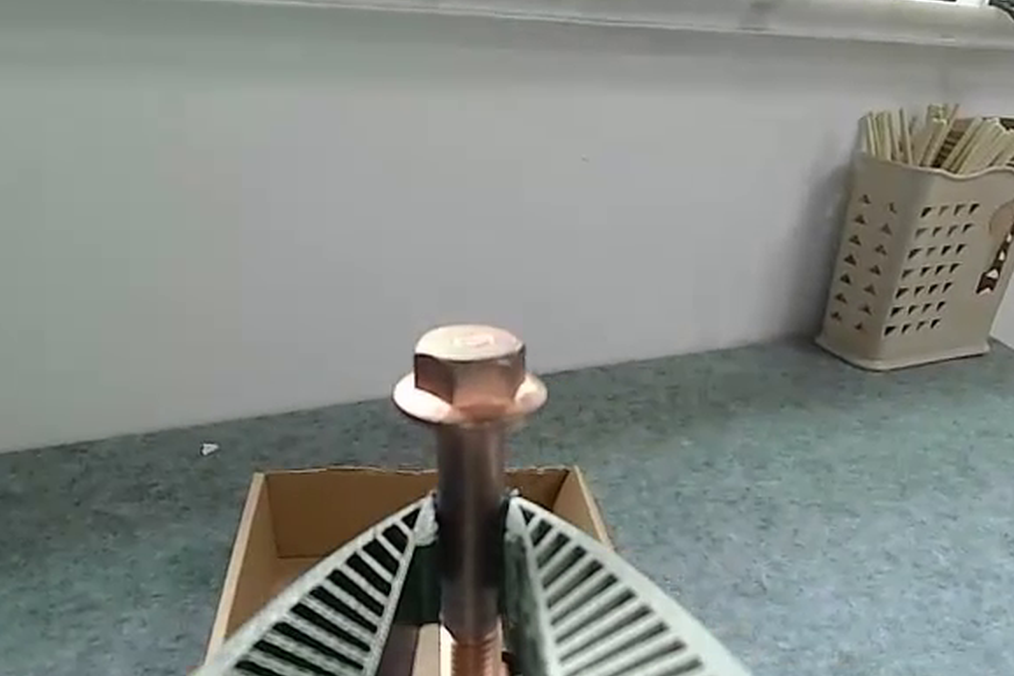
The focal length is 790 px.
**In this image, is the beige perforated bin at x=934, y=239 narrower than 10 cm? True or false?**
false

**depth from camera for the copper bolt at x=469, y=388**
approx. 11.0 cm

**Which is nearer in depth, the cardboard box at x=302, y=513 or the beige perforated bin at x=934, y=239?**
the cardboard box

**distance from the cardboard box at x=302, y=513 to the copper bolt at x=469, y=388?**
approx. 28.5 cm

